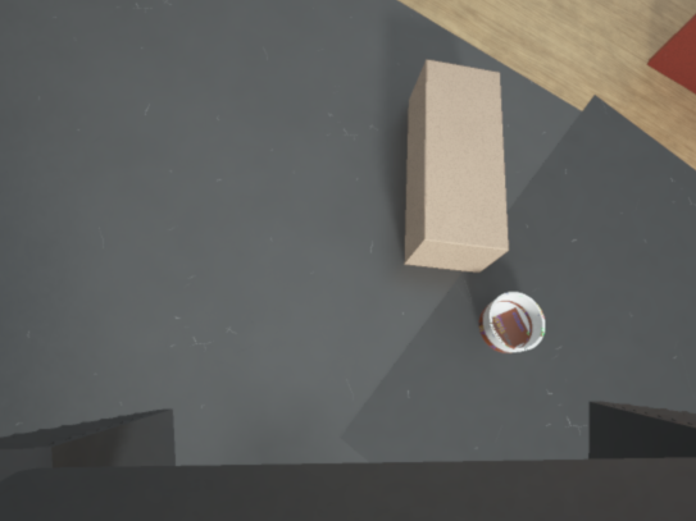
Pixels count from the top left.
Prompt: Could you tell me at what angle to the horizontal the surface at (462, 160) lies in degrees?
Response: 0

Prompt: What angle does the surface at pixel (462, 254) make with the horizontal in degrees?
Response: 90

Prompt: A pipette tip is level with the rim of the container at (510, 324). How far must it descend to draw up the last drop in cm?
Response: 1.8

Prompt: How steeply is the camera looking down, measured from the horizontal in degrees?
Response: 69

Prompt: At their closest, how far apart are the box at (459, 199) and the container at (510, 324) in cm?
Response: 2.6

